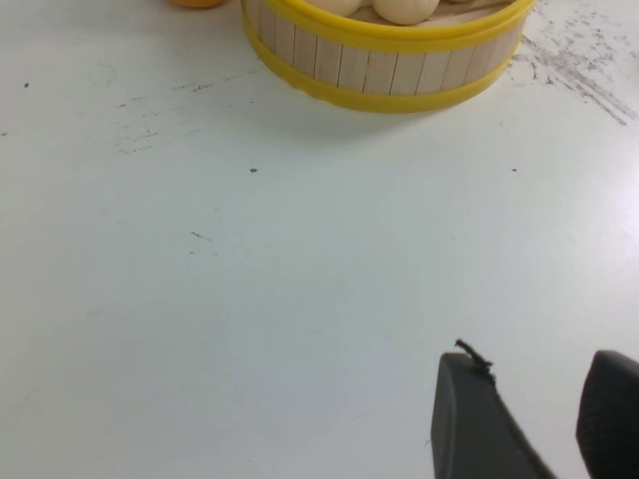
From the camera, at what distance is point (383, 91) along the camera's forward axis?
0.41m

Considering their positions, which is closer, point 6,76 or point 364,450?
point 364,450

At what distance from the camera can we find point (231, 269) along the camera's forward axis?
13.95 inches

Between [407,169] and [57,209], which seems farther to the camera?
[407,169]

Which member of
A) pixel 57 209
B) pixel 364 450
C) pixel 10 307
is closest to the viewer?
pixel 364 450

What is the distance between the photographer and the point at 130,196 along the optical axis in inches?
14.90

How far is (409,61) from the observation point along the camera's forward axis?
1.286 feet

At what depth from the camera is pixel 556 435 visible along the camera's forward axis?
0.31 meters

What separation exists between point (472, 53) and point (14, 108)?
0.31m

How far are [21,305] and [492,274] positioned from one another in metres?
0.27

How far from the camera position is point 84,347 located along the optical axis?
0.32 metres

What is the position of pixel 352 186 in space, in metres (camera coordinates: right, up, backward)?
(0.022, 0.035, -0.394)

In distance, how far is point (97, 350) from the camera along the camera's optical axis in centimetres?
32.2

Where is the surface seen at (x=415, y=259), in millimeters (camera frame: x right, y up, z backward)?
(58, -12, -367)

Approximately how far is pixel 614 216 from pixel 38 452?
1.193 ft

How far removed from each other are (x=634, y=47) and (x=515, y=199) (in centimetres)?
19.9

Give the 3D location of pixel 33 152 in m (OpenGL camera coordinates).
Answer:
(-0.188, 0.058, -0.392)

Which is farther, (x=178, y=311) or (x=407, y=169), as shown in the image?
(x=407, y=169)

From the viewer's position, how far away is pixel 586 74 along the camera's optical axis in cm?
46.8

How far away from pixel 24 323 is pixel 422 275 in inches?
8.96

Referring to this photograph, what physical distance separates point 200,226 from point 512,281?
7.56 inches

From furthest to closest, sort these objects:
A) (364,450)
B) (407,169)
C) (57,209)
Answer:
1. (407,169)
2. (57,209)
3. (364,450)

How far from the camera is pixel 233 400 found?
0.31 metres
